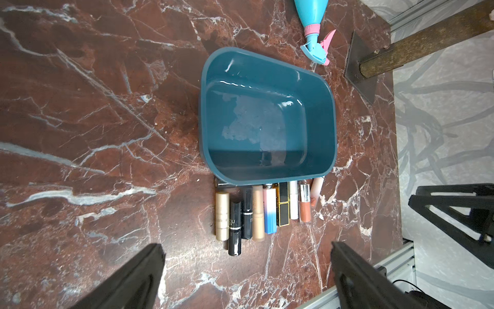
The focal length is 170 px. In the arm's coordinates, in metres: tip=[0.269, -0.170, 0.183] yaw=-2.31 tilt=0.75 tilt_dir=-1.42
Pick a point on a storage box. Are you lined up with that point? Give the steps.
Storage box: pixel (318, 120)
Spot straight below the gripper: (184, 201)
Error right in the image ≈ 0.250 m
Error up in the image ≈ 0.133 m
Image right, in the arm's axes = (cos(yaw), sin(yaw)) = (cos(-2.31), sin(-2.31)) = (-0.674, -0.739)
Image up, in the arm's axes = (-sin(yaw), cos(yaw)) = (0.739, -0.674)
Move = error right * image right + error up * image up = 0.250 * (-0.674, -0.739) + 0.133 * (0.739, -0.674) = (-0.070, -0.274) m
New position = tip + move = (0.269, -0.170) + (-0.070, -0.274) = (0.199, -0.444) m
Distance to move = sqrt((-0.070)^2 + (-0.274)^2) = 0.283 m
Lined up (within 0.02 m)? 0.283 >= 0.02, so no
